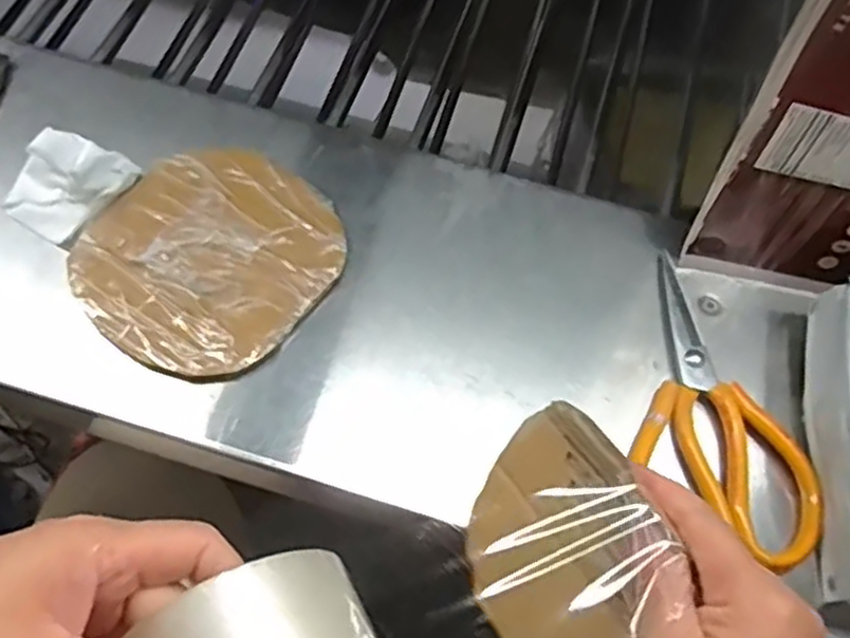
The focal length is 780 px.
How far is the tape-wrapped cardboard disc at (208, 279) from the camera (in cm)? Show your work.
Opposite edges: (121, 351), (297, 175)
Physical span ≈ 15.5 cm
Apparent span = sqrt((297 - 121)^2 + (351 - 175)^2) = 249 px
Depth = focal length * physical span / apparent span = 780 * 15.5 / 249 = 48.6 cm
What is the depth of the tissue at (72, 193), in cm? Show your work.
Opposite edges: (95, 143), (37, 234)
Physical span ≈ 6.8 cm
Apparent span = sqrt((95 - 37)^2 + (234 - 143)^2) = 108 px
Depth = focal length * physical span / apparent span = 780 * 6.8 / 108 = 49.1 cm
